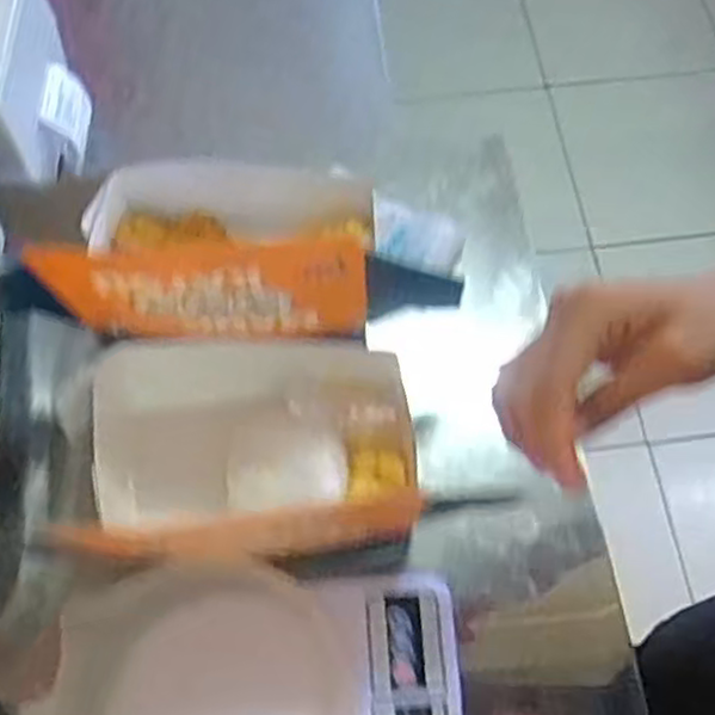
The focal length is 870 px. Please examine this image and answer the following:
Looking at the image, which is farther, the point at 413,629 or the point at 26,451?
the point at 26,451

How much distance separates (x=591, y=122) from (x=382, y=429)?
152.0 centimetres

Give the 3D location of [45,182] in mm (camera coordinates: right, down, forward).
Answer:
(-249, -140, 707)

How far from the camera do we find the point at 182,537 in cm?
52.0

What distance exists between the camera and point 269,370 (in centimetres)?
56.8

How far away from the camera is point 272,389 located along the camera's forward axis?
0.58 metres

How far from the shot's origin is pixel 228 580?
0.50m

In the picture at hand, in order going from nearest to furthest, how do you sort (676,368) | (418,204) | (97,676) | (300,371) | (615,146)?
(676,368), (97,676), (300,371), (418,204), (615,146)

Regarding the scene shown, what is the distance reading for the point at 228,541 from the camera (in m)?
0.52

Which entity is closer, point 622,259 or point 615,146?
point 622,259

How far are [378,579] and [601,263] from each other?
1240mm

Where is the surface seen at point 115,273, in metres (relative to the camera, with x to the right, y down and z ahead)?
(-0.129, -0.044, 0.468)

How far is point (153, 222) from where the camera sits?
24.75 inches

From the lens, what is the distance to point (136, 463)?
0.59 metres

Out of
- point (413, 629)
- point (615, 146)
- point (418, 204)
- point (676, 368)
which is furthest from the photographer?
point (615, 146)

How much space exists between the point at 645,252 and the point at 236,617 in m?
1.36

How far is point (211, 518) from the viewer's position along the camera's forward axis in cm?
52.6

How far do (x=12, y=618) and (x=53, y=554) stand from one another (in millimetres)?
49

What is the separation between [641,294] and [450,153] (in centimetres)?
144.9

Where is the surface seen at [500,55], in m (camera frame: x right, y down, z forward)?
(0.296, -0.623, 1.816)

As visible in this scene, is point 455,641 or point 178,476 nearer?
point 455,641

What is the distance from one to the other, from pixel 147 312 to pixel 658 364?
29.2 cm

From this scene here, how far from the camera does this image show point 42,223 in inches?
28.17
